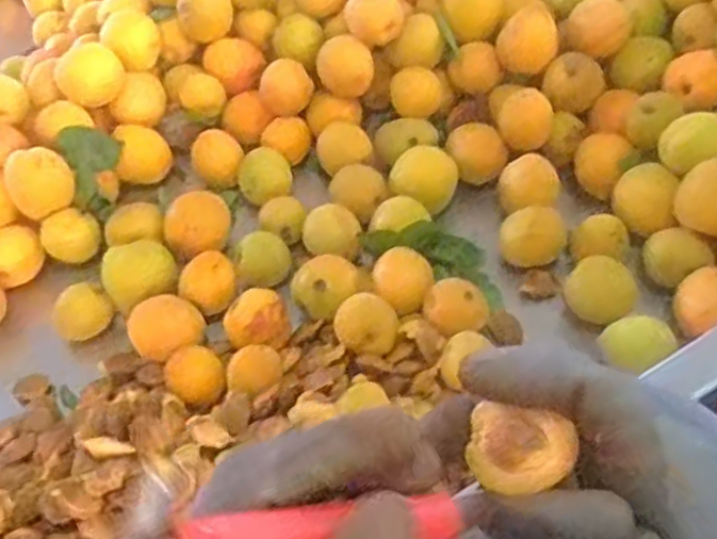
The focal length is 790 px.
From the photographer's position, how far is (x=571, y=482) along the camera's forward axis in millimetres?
286

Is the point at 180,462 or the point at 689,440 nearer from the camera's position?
the point at 689,440

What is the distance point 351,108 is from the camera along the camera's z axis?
1.947 feet

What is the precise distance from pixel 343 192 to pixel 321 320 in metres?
0.101

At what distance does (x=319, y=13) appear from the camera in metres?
0.591

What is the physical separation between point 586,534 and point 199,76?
0.455m

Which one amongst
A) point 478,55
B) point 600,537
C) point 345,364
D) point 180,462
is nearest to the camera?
point 600,537

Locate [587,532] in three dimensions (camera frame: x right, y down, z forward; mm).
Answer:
(76, 87, 260)

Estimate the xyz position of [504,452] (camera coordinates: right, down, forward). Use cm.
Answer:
(5.2, 6.5, 28.0)

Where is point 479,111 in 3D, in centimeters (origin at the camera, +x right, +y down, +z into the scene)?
(8.8, -11.5, 56.9)

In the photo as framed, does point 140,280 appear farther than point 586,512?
Yes

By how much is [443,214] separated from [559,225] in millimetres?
93

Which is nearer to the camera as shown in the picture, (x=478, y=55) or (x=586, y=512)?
(x=586, y=512)

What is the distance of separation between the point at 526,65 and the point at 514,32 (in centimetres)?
2.5

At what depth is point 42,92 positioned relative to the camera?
1.870ft

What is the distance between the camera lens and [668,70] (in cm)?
53.0

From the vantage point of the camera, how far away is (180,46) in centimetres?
61.0

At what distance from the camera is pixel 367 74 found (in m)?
0.569

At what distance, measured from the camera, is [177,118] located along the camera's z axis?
0.592 m

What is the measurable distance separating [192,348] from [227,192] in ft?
0.488

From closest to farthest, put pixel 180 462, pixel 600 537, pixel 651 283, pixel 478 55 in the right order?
pixel 600 537 → pixel 180 462 → pixel 651 283 → pixel 478 55

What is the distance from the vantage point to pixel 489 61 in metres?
0.573

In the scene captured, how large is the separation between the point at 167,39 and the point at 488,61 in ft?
0.806
